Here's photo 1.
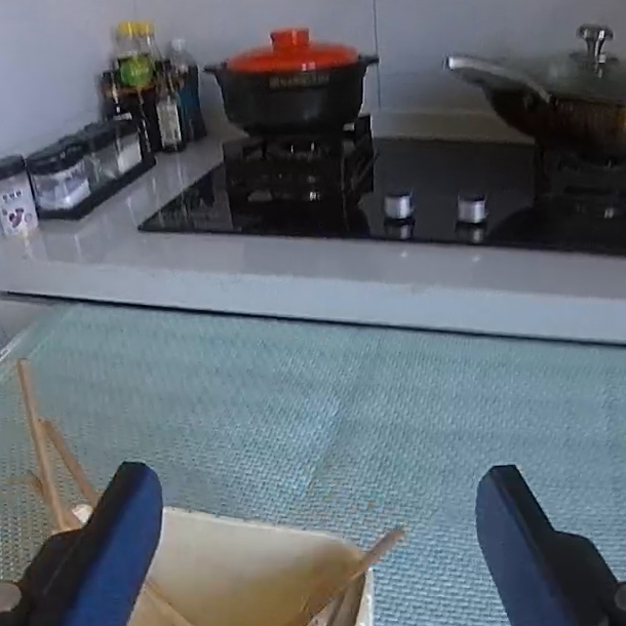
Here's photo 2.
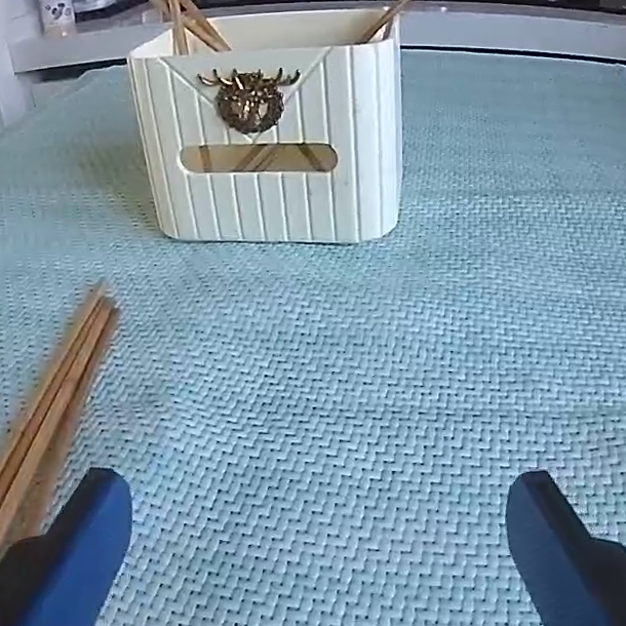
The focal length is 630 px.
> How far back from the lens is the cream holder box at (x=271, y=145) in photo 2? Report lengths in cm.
35.7
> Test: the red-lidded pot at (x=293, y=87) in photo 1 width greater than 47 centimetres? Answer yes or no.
no
